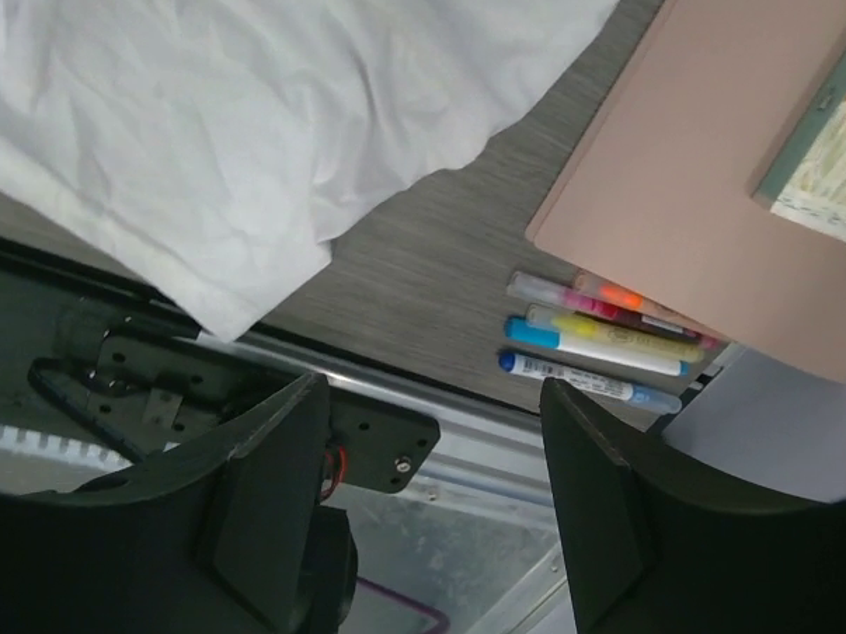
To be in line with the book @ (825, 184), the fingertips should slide 17.7 cm right.
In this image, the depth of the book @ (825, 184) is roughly 24.9 cm.
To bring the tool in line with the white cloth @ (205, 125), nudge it left.
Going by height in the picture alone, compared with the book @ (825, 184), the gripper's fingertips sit lower.
